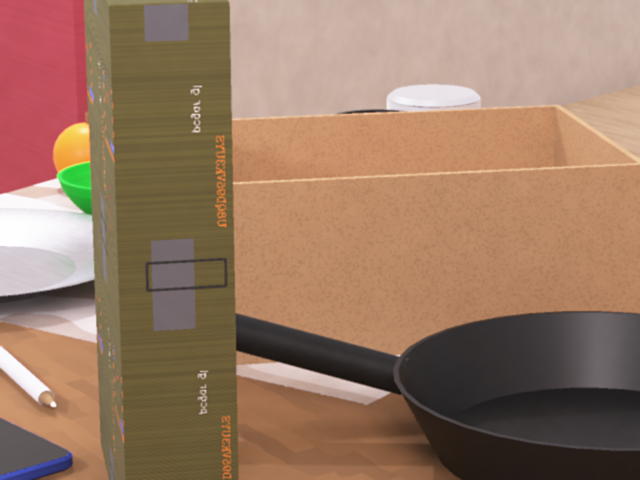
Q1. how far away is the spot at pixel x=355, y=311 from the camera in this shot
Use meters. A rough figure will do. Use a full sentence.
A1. Looking through the camera, the spot at pixel x=355, y=311 is about 1.3 m away.

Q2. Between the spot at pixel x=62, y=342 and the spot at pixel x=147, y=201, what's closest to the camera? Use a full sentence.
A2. From the camera's viewpoint, the closer of the spot at pixel x=62, y=342 and the spot at pixel x=147, y=201 is the spot at pixel x=147, y=201.

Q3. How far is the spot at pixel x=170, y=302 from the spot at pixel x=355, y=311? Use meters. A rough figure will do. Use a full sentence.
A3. Between the spot at pixel x=170, y=302 and the spot at pixel x=355, y=311, the distance is 0.4 m.

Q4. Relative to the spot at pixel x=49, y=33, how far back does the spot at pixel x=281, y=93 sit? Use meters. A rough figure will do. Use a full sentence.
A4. The depth of the spot at pixel x=281, y=93 minus the depth of the spot at pixel x=49, y=33 comes out to 2.6 m.

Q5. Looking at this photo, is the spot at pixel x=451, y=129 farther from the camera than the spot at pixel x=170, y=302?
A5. yes

